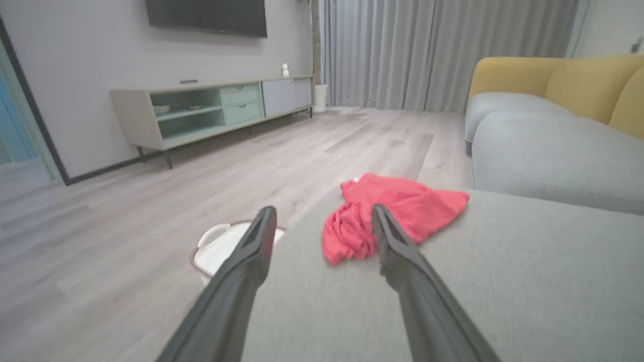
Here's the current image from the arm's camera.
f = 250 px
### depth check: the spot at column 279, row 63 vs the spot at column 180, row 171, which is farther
spot at column 279, row 63

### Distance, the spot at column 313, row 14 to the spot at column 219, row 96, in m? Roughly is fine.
2.0

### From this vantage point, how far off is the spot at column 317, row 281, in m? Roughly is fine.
0.3

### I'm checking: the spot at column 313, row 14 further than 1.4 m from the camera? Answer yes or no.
Yes

